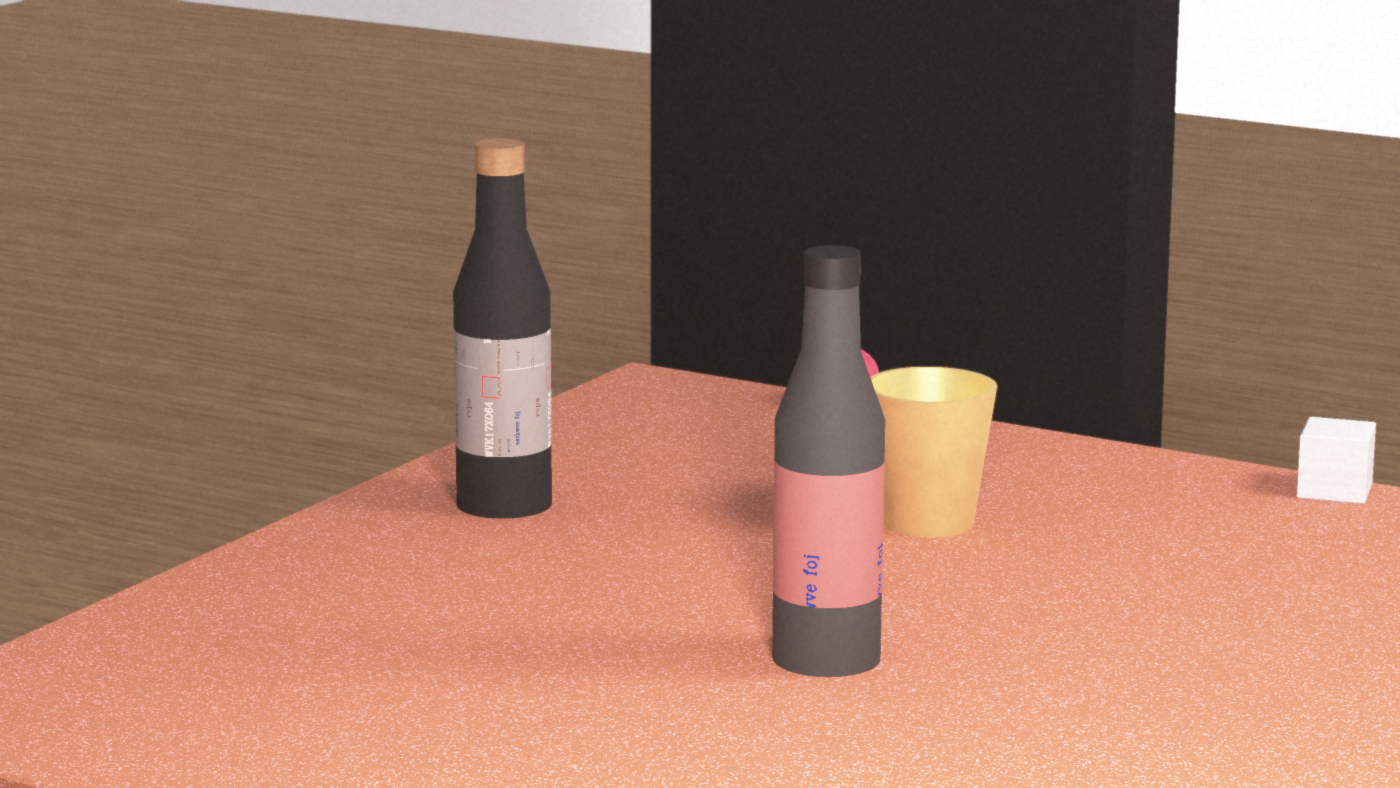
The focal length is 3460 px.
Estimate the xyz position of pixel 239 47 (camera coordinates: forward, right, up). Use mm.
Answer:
(7517, -1000, 753)

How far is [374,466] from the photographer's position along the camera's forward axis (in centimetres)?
461.0

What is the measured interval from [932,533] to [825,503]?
269mm

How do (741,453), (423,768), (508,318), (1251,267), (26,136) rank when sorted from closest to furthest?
(423,768)
(508,318)
(741,453)
(1251,267)
(26,136)

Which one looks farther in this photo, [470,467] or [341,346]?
[341,346]

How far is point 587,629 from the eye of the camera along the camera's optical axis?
1.956 m

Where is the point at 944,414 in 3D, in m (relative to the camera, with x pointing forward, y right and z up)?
(2.082, 0.147, -0.012)

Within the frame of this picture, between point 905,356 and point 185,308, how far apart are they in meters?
1.302

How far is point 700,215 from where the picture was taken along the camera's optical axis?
4.781 m

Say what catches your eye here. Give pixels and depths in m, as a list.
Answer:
- block (1336, 460): 2.178 m
- cup (933, 447): 2.091 m

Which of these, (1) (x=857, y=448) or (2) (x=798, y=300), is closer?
(1) (x=857, y=448)

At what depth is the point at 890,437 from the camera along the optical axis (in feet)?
6.889

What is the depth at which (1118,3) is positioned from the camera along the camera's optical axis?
172.81 inches

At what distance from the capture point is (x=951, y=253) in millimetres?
4597

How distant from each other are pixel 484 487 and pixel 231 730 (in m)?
0.373

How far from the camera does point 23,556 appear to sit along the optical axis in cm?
425.1

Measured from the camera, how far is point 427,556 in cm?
207.7

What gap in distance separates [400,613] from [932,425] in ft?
1.133
